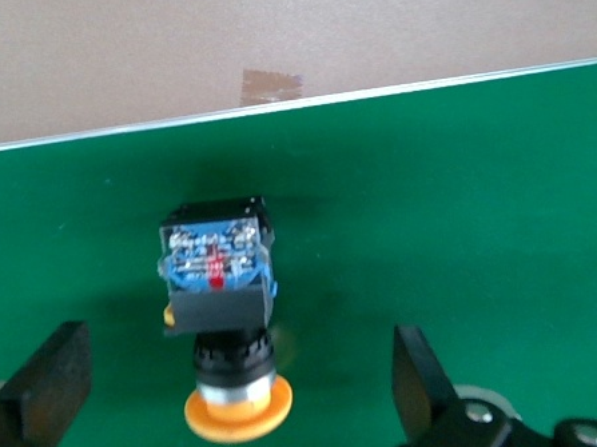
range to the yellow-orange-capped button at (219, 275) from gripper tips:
2.5 centimeters
